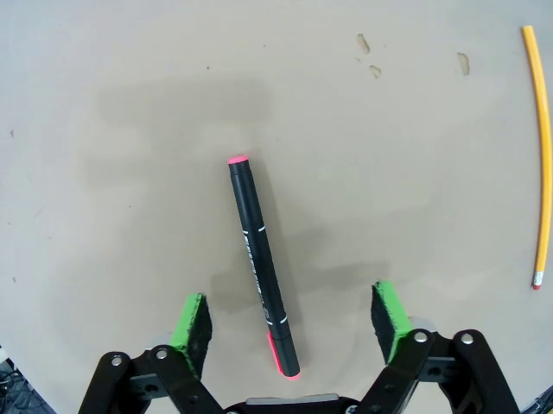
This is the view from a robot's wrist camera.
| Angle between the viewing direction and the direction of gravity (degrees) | 17 |
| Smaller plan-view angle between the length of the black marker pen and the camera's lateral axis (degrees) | 78 |
